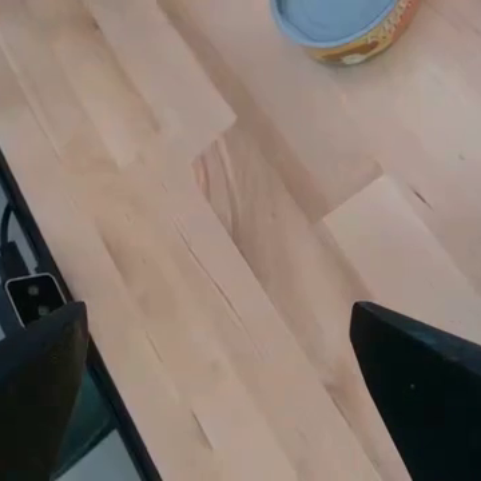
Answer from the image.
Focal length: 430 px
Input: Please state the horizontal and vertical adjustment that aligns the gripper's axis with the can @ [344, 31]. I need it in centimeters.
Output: 6 to the right; 8 up
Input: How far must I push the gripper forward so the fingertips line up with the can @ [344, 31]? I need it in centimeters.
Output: 13
